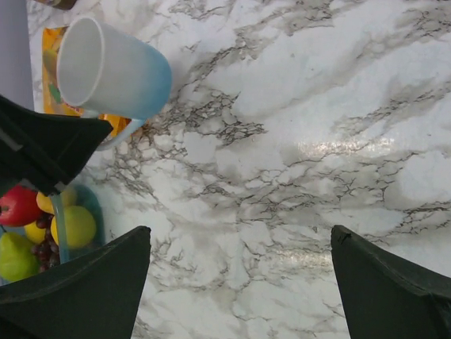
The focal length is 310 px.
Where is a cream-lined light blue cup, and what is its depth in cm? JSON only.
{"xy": [112, 73], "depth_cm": 29.1}
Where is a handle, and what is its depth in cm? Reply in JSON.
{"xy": [136, 123], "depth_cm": 37.4}
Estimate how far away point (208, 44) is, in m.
0.38
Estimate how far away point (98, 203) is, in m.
0.54
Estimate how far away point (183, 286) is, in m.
0.44
